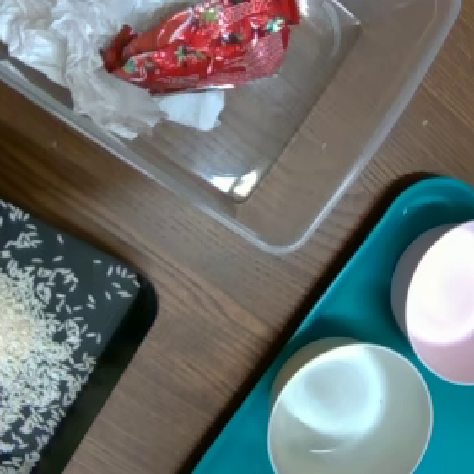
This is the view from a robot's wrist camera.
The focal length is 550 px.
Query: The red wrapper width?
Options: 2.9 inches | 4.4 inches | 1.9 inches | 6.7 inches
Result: 1.9 inches
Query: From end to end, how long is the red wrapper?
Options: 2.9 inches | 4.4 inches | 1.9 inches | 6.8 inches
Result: 4.4 inches
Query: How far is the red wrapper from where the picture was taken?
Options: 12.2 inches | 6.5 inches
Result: 12.2 inches
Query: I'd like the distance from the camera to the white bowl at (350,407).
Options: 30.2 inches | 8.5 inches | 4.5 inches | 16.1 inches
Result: 16.1 inches
